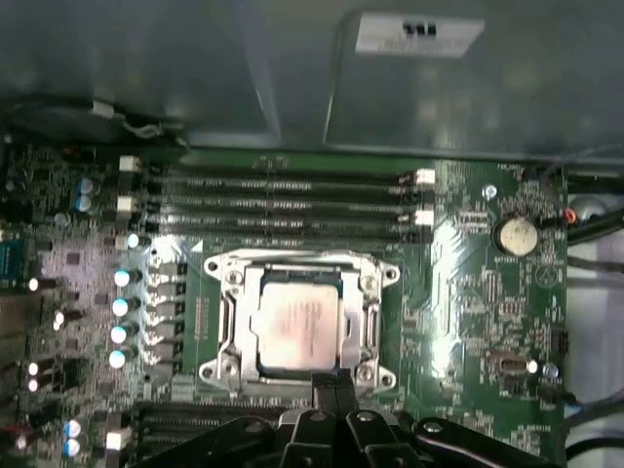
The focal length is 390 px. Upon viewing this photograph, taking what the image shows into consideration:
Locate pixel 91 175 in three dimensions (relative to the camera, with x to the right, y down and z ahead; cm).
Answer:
(-11.7, -3.4, 20.5)

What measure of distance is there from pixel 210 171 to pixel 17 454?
0.584 ft

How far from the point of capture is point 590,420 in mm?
177

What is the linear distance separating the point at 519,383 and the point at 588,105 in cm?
14.3

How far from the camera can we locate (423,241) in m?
0.191

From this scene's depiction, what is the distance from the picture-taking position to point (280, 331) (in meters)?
0.196

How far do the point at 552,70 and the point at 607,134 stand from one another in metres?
0.076

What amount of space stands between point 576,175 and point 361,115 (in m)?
0.152

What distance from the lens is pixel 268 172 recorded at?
8.08 inches

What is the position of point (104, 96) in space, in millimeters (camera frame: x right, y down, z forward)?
(-82, -57, 153)

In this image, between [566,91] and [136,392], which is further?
[136,392]

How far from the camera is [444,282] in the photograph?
0.206 meters

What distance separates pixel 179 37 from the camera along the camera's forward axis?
106mm

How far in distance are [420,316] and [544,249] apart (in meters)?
0.077

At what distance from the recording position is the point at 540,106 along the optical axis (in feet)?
0.453

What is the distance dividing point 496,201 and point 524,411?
113 millimetres

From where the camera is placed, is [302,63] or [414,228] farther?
[414,228]

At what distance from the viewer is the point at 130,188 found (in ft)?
0.617

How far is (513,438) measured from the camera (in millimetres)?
203

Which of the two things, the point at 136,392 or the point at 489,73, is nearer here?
the point at 489,73

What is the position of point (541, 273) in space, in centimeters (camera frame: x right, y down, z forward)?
(12.5, 1.9, 20.7)
